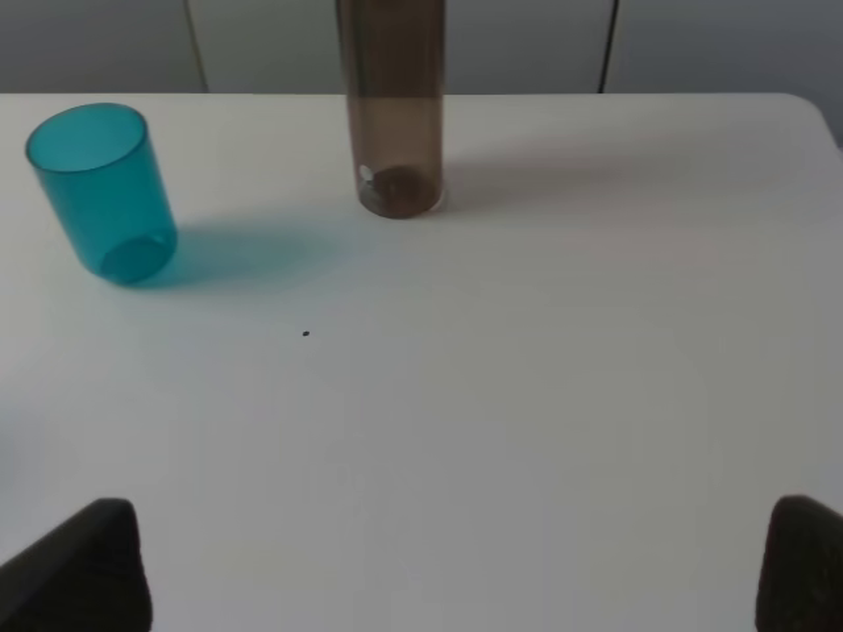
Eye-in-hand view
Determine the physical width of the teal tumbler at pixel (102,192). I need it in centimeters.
about 6.6 cm

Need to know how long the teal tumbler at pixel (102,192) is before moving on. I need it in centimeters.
about 11.6 cm

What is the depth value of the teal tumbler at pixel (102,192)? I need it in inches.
about 19.0 in

